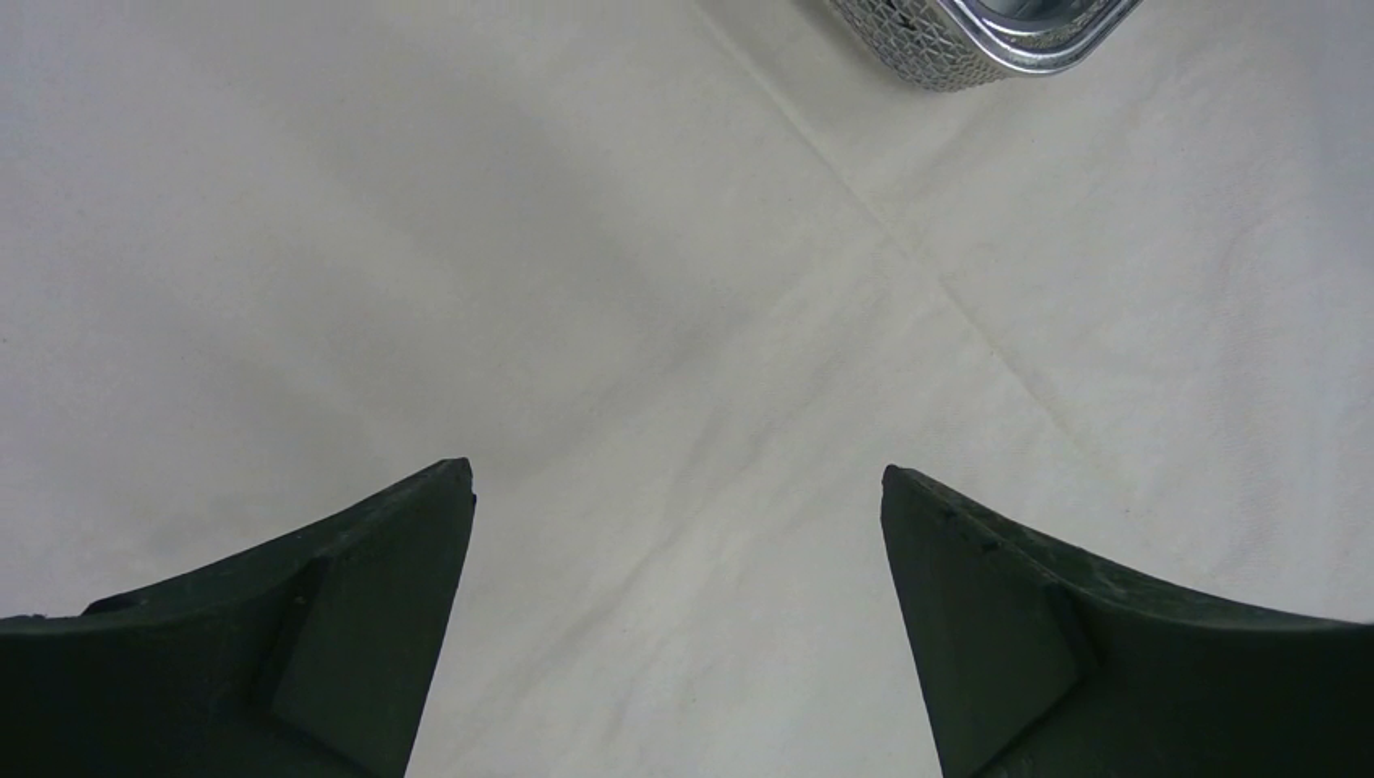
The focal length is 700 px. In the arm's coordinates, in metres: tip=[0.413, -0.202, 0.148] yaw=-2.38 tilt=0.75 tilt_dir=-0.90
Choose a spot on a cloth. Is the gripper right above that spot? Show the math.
Cloth: at (584, 242)
Where the gripper would land: (650, 399)
Error right in the image ≈ -0.025 m
Error up in the image ≈ 0.060 m
Image right, in the arm's axes = (cos(yaw), sin(yaw)) = (cos(-2.38), sin(-2.38)) = (-0.724, -0.690)
Image up, in the arm's axes = (-sin(yaw), cos(yaw)) = (0.690, -0.724)
Move = error right × image right + error up × image up = -0.025 × (-0.724, -0.690) + 0.060 × (0.690, -0.724) = (0.059, -0.026) m
Goal = tip + move = (0.413, -0.202) + (0.059, -0.026) = (0.472, -0.228) m
Distance to move = √(0.059² + (-0.026)²) = 0.064 m
Lined up (within 0.02 m)? 0.064 ≥ 0.02, so no
